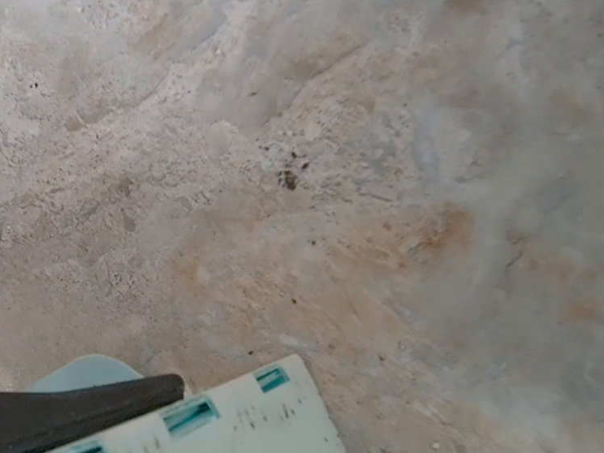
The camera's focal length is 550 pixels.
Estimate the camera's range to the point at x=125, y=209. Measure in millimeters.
197 millimeters
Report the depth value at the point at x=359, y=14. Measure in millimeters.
182 millimeters
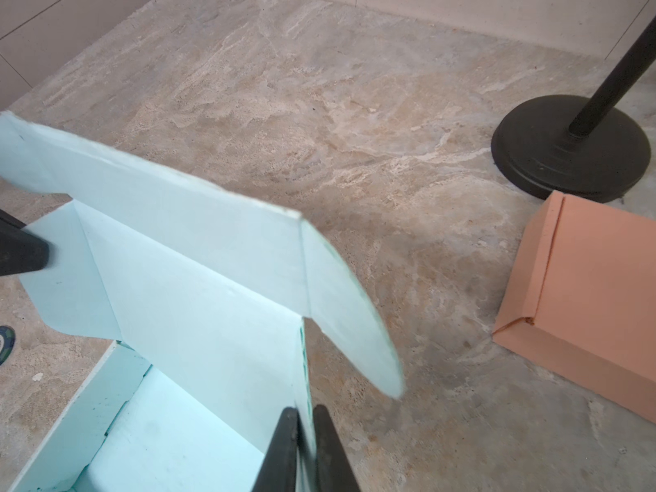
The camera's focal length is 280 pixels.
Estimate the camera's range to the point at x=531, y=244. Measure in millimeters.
218 millimeters
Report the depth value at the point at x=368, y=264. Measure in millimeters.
248 millimeters
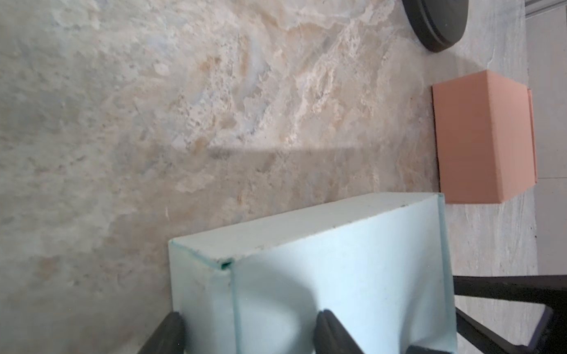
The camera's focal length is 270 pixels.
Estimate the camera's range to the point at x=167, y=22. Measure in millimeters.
105 millimeters
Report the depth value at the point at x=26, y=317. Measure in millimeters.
74 millimeters
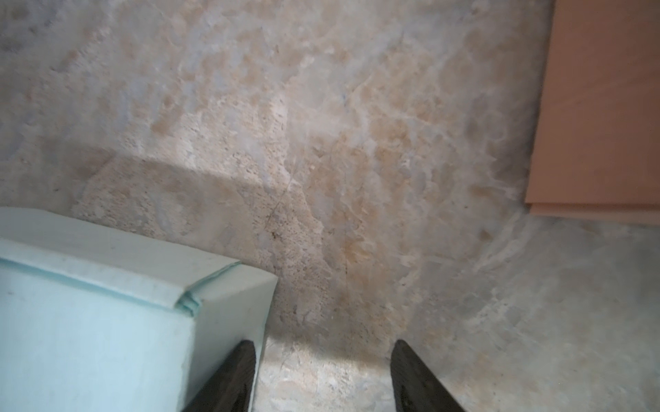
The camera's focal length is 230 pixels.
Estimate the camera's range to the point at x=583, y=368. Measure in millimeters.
100 millimeters
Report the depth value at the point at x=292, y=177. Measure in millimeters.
102 millimeters
